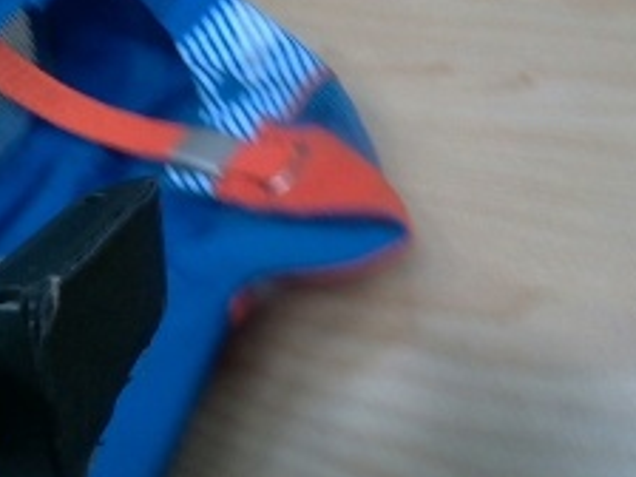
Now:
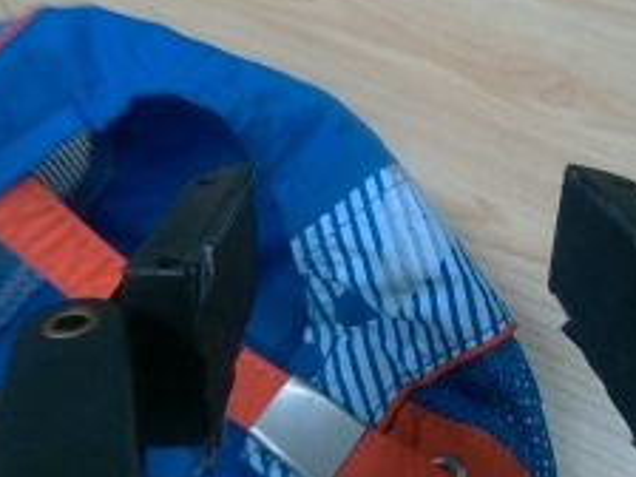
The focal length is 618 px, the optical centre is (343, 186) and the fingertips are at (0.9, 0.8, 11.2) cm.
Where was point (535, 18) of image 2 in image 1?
out of view
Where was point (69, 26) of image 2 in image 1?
out of view
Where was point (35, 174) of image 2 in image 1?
[1, 37]
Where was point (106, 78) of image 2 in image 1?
out of view
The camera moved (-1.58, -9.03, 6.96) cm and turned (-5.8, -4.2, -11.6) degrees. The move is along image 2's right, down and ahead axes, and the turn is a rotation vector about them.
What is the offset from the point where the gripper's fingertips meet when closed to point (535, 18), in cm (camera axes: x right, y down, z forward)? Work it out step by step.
In image 1: out of view, so can't triangulate
Depth ≈ 24.2 cm
Right of the camera = (x − centre x) × depth ÷ focal length = (535 − 343) × 24.2 ÷ 618 = 7.5 cm
Down from the camera = (y − centre y) × depth ÷ focal length = (18 − 186) × 24.2 ÷ 618 = -6.6 cm
From the fingertips = (right, down, depth) − fingertips = (7.5, -6.6, 24.2) − (0.9, 0.8, 11.2) = (6.6, -7.4, 13.0) cm
Between the fingers? no
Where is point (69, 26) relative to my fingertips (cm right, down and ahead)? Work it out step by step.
In image 1: out of view, so can't triangulate
Depth ≈ 14.6 cm
Right of the camera = (x − centre x) × depth ÷ focal length = (69 − 343) × 14.6 ÷ 618 = -6.5 cm
Down from the camera = (y − centre y) × depth ÷ focal length = (26 − 186) × 14.6 ÷ 618 = -3.8 cm
From the fingertips = (right, down, depth) − fingertips = (-6.5, -3.8, 14.6) − (0.9, 0.8, 11.2) = (-7.4, -4.6, 3.4) cm
Between the fingers? no
